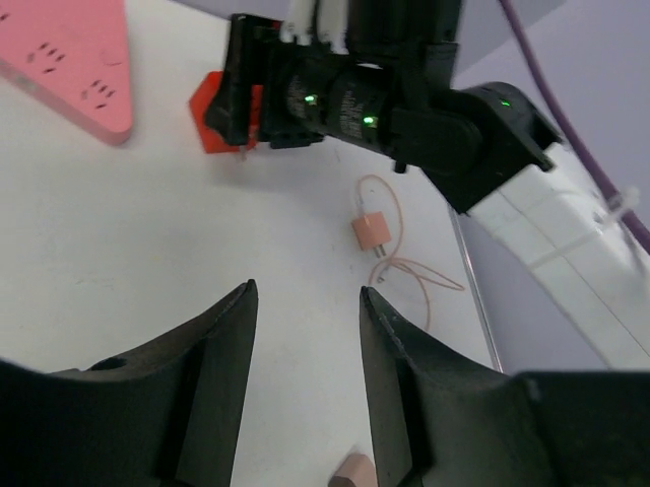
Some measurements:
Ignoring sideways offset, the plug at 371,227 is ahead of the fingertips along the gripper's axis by 26.2 cm.
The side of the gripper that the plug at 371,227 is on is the right.
